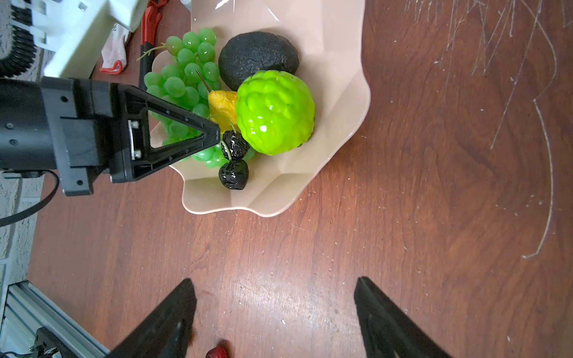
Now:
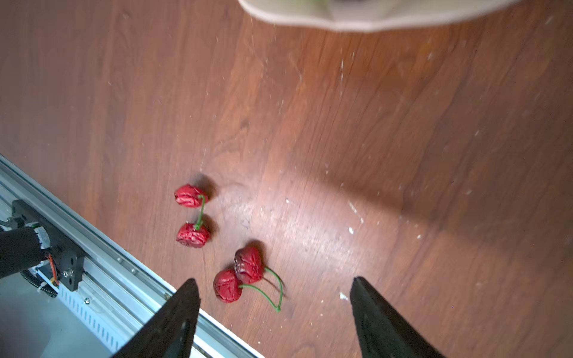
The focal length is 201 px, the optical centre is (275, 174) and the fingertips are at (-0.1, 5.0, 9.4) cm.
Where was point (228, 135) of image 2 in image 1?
[198, 257]
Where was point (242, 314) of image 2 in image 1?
out of view
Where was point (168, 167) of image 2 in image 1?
[160, 285]
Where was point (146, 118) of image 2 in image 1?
[145, 248]
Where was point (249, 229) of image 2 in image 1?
[217, 330]
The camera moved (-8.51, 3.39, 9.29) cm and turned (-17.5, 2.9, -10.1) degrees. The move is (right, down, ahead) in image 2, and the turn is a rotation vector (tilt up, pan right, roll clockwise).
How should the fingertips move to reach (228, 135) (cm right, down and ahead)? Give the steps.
Same point in image 1: (198, 257)
Lens distortion: small
Corrected for the turn = (198, 257) rotated by (17.5, -2.9, 10.1) degrees = (184, 178)
Disparity in x = 184 - 228 = -44 px
Pixels from centre = 184 - 275 = -91 px
Depth = (focal length · move right - pixels from centre · move ahead) / disparity = (201 · (-8.51) - (-91) · 9.29) / (-44) = (-1710.51 - (-845.39)) / (-44) = -865.12 / (-44) = 19.7 cm
Right of the camera ≈ -4.6 cm
Down from the camera ≈ -3.6 cm
Offset = (right, down, depth) - fingertips = (-4.6, -3.6, 19.7) - (-0.1, 5.0, 9.4) = (-4.5, -8.6, 10.3) cm
Would closing now pinch that exact spot? no
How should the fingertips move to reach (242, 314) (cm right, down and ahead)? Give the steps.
Same point in image 1: out of view, so can't triangulate
Estimated depth ≈ 21.6 cm
Right of the camera ≈ -3.6 cm
Down from the camera ≈ 14.1 cm
Offset = (right, down, depth) - fingertips = (-3.6, 14.1, 21.6) - (-0.1, 5.0, 9.4) = (-3.5, 9.1, 12.2) cm
Would closing now pinch that exact spot? no
